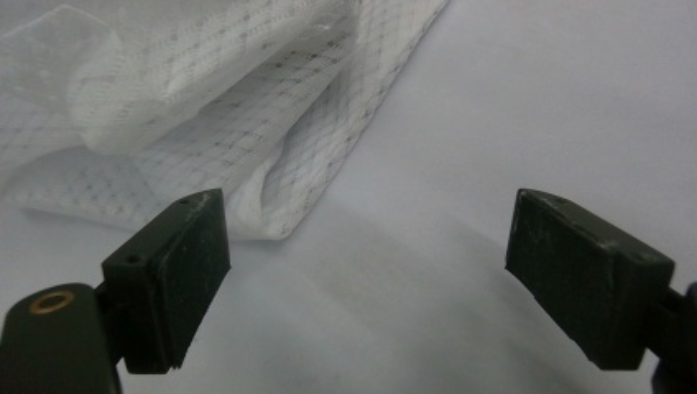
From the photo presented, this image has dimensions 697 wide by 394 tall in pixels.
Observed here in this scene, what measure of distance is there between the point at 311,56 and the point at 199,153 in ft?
0.179

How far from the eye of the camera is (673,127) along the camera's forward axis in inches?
4.98

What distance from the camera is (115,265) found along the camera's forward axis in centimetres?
6.1

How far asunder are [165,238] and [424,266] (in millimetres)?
80

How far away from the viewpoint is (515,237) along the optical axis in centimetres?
8.9

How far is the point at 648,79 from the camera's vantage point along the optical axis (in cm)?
13.7

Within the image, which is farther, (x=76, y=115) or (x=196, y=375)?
(x=196, y=375)

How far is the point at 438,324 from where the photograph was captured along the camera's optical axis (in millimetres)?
110

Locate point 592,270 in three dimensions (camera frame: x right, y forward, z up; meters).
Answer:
(0.046, 0.066, -0.014)

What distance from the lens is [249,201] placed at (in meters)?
0.129

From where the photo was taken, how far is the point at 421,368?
0.346ft

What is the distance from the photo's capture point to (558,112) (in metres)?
0.137

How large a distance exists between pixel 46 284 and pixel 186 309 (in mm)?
107

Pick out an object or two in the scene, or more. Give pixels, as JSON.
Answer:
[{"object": "fine dotted grid", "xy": [204, 115]}]

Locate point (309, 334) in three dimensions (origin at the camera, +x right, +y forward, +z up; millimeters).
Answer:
(-12, 115, -44)

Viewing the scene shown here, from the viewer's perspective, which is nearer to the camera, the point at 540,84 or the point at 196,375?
the point at 196,375

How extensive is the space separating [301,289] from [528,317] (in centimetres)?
7.2

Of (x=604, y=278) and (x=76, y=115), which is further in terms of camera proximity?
(x=76, y=115)
